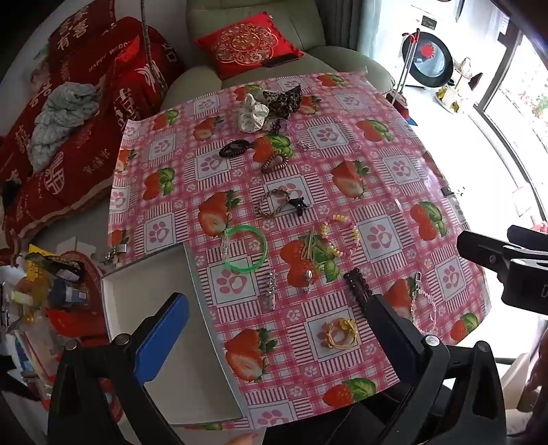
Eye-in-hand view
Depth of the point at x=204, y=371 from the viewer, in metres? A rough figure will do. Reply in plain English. The depth of the point at x=204, y=371 is 0.26 metres.
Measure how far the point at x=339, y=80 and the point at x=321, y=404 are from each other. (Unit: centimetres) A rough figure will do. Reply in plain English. Straight-line distance, the point at x=339, y=80 to the point at x=321, y=404: 79 centimetres.
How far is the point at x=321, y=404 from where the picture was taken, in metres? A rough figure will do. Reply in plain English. Along the camera's viewing axis, the point at x=321, y=404 is 0.24 metres out.
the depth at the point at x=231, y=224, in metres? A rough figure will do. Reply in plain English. The estimated depth of the point at x=231, y=224 from the camera is 0.35 metres.
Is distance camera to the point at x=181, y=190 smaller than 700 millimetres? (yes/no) yes
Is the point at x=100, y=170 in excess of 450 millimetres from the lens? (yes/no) yes
